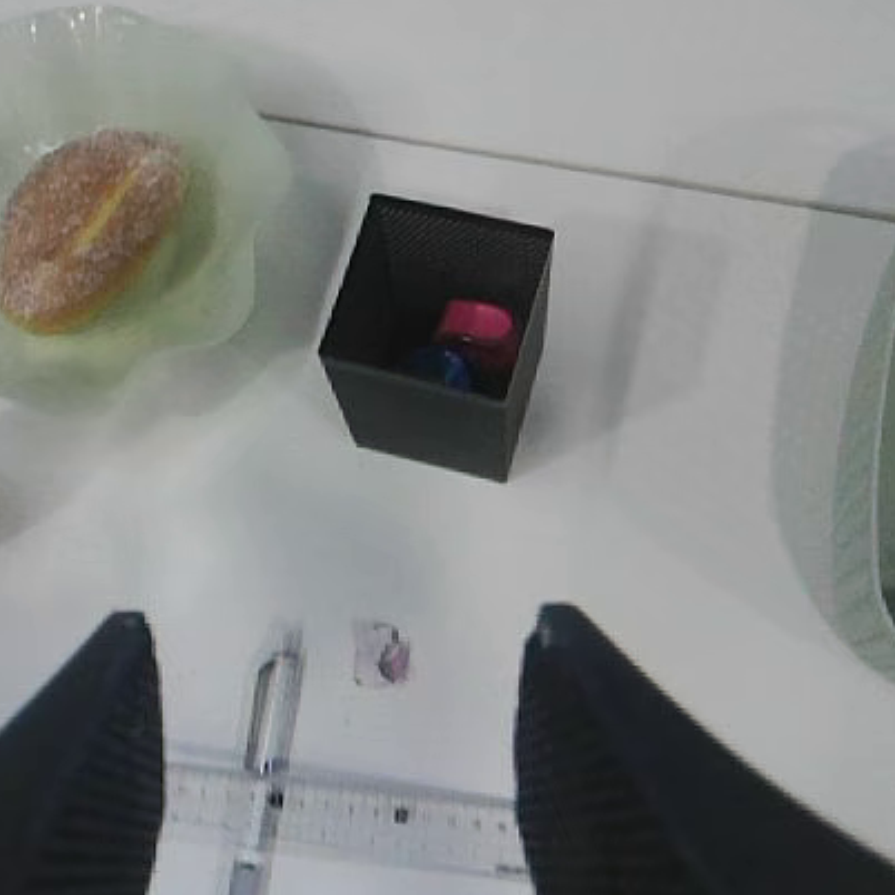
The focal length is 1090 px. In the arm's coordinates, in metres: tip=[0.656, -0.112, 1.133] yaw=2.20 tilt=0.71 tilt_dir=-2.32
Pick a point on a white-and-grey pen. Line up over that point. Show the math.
White-and-grey pen: pixel (281, 673)
Where the gripper would land: (453, 684)
Error right in the image ≈ -0.072 m
Error up in the image ≈ 0.005 m
Image right, in the arm's axes = (cos(yaw), sin(yaw)) = (cos(2.20), sin(2.20)) = (-0.589, 0.808)
Image up, in the arm's axes = (-sin(yaw), cos(yaw)) = (-0.808, -0.589)
Move = error right × image right + error up × image up = -0.072 × (-0.589, 0.808) + 0.005 × (-0.808, -0.589) = (0.038, -0.061) m
Target = tip + move = (0.656, -0.112) + (0.038, -0.061) = (0.694, -0.173) m
Length of the move = √(0.038² + (-0.061)²) = 0.072 m
Already lined up (within 0.02 m)? 0.072 ≥ 0.02, so no
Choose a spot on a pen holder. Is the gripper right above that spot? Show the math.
Pen holder: pixel (424, 257)
Where the gripper would land: (453, 684)
Error right in the image ≈ -0.004 m
Error up in the image ≈ 0.170 m
Image right, in the arm's axes = (cos(yaw), sin(yaw)) = (cos(2.20), sin(2.20)) = (-0.589, 0.808)
Image up, in the arm's axes = (-sin(yaw), cos(yaw)) = (-0.808, -0.589)
Move = error right × image right + error up × image up = -0.004 × (-0.589, 0.808) + 0.170 × (-0.808, -0.589) = (-0.135, -0.103) m
Target = tip + move = (0.656, -0.112) + (-0.135, -0.103) = (0.521, -0.215) m
Length of the move = √((-0.135)² + (-0.103)²) = 0.170 m
Lined up (within 0.02 m)? 0.170 ≥ 0.02, so no
